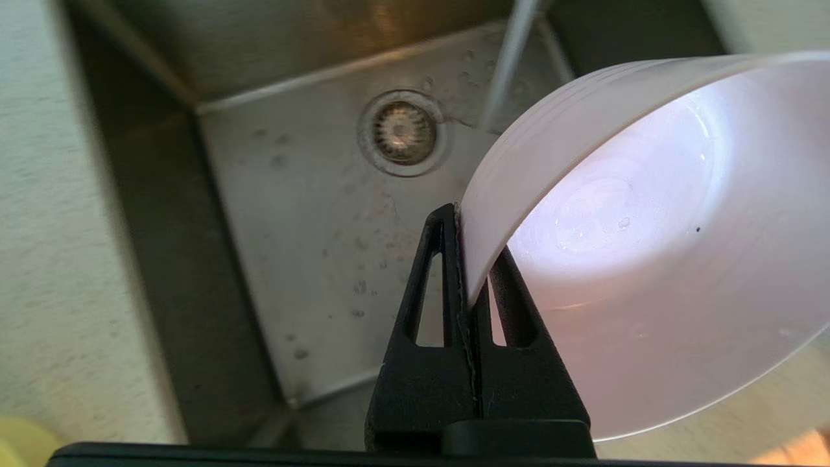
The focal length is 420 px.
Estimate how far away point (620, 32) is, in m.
0.458
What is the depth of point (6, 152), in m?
0.286
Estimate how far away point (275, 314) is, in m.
0.493
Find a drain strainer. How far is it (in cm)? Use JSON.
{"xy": [402, 127], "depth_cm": 54.3}
